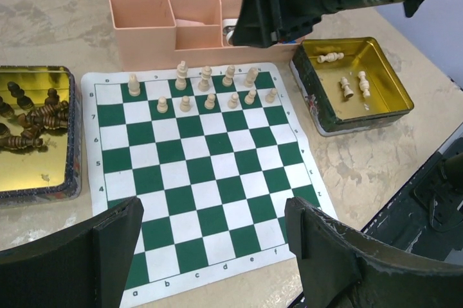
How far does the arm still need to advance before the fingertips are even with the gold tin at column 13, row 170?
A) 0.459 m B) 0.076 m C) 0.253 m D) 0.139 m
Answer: D
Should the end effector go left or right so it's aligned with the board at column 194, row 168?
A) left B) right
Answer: A
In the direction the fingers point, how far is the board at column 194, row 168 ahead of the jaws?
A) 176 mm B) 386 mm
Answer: A
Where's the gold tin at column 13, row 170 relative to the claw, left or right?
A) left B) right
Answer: A
